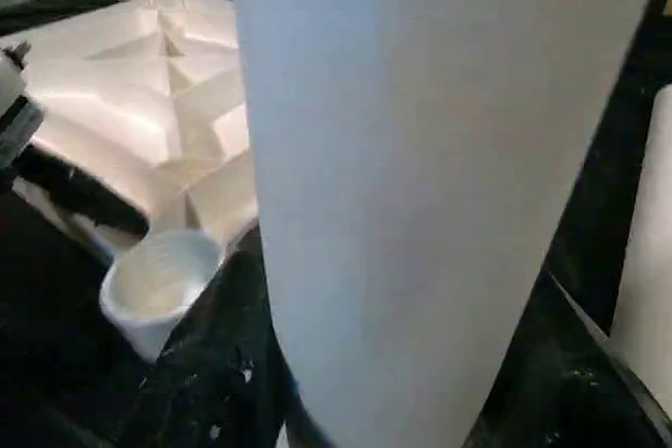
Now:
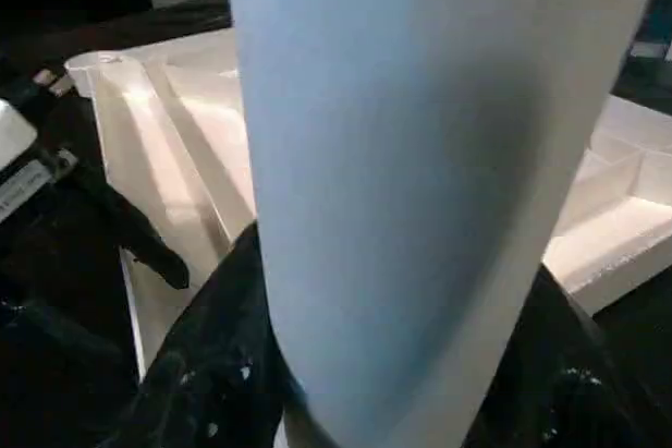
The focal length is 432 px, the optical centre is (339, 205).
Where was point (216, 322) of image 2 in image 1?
on the gripper
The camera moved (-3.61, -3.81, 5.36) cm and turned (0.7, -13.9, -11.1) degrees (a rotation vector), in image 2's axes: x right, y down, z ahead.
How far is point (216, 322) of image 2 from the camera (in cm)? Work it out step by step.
Same point in image 1: it moves with the camera, so can't triangulate
Depth: about 6.6 cm
